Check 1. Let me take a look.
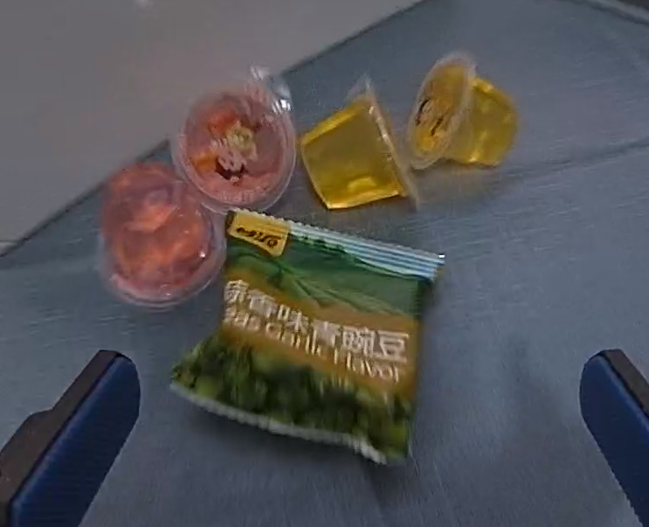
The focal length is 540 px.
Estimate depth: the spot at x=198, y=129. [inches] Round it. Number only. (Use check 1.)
7
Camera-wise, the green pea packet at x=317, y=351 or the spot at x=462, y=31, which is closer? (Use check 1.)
green pea packet at x=317, y=351
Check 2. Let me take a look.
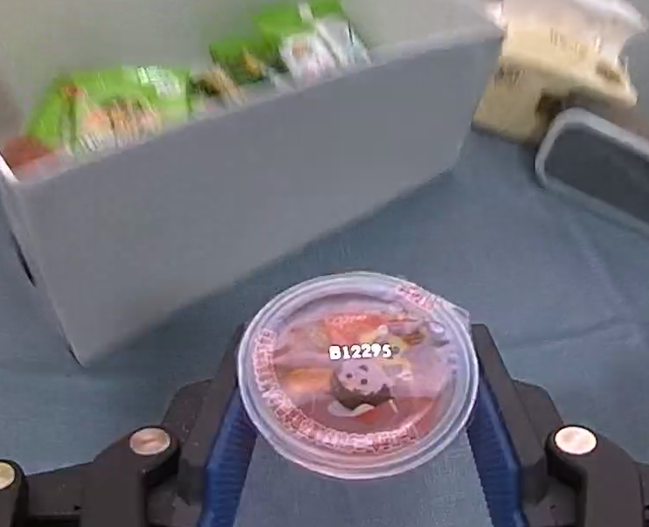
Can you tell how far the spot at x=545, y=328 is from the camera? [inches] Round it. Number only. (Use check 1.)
7
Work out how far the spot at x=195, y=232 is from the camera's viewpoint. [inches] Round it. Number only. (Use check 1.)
7
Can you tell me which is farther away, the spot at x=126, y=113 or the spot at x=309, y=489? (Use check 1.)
spot at x=126, y=113
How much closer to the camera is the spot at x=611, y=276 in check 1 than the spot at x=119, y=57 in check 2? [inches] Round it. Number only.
7
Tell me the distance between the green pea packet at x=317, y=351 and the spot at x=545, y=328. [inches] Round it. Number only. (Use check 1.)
3
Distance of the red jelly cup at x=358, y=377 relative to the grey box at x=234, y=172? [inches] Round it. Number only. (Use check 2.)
6
